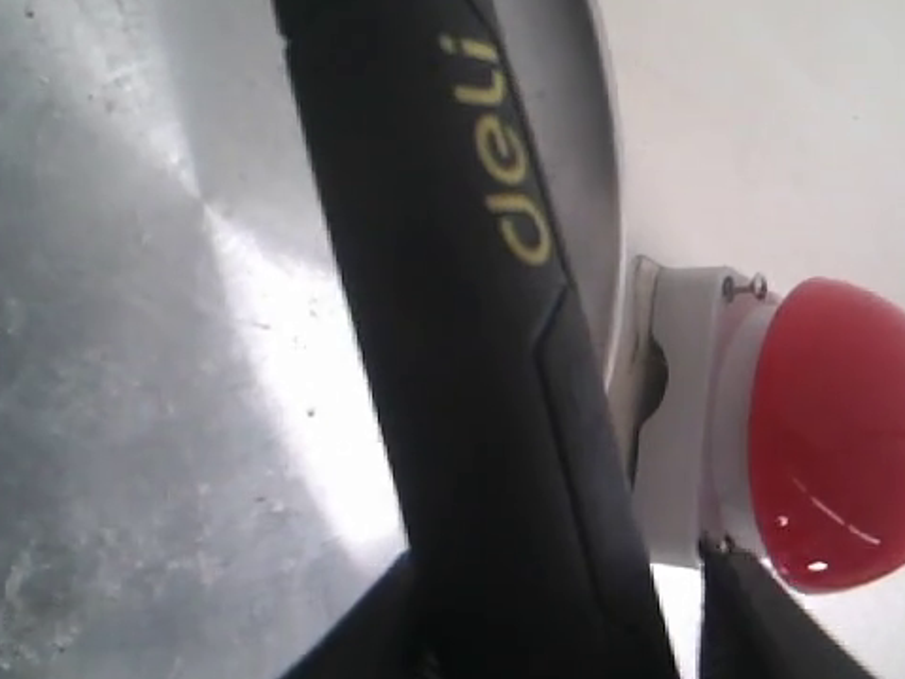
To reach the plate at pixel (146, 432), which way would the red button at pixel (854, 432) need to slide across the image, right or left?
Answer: left
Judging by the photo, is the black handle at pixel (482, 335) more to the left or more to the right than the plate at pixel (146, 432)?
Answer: right
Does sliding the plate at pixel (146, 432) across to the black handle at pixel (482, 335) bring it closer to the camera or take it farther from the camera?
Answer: closer
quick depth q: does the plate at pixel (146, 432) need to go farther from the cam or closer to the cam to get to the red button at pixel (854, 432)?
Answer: farther
